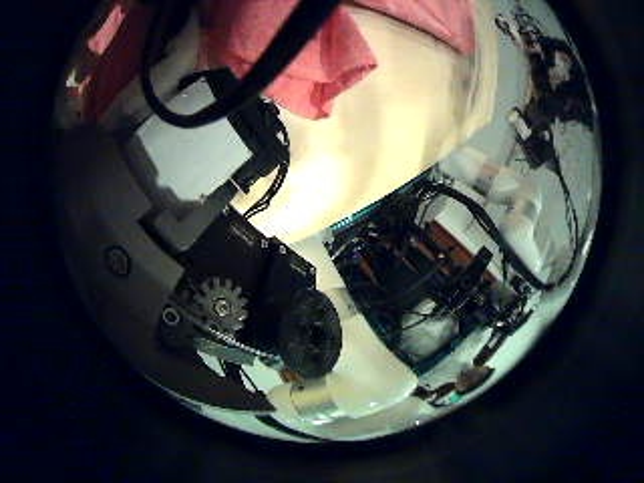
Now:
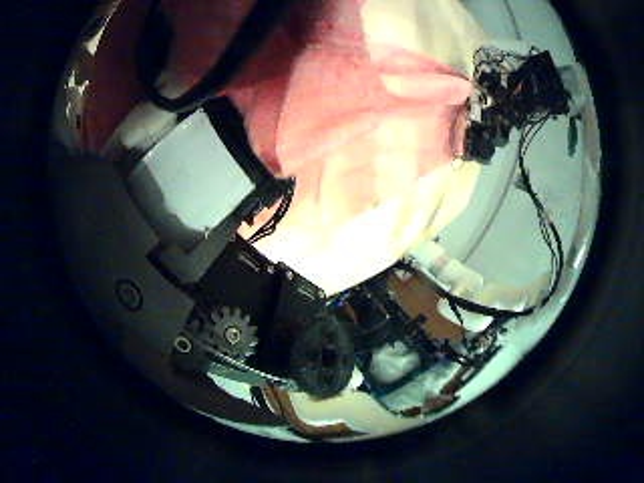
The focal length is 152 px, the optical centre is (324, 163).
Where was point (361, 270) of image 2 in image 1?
[386, 154]
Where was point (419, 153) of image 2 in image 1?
out of view
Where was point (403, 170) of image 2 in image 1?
out of view
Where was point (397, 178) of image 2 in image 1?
out of view
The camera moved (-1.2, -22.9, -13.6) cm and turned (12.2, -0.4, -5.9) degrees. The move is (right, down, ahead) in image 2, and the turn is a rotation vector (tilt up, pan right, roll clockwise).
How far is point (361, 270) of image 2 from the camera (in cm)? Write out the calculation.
Match in image 1: (386, 154)
Lens distortion: too large to triangulate
Depth by eye ≈ 32.1 cm
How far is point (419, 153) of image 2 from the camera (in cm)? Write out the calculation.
Match in image 1: out of view, so can't triangulate
Depth by eye ≈ 24.5 cm
